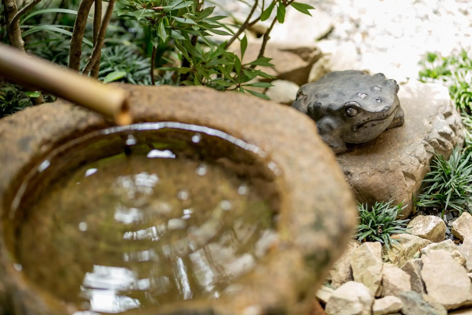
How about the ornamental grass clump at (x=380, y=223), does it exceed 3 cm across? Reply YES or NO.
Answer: YES
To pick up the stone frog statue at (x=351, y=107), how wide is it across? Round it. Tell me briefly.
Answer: roughly 18 cm
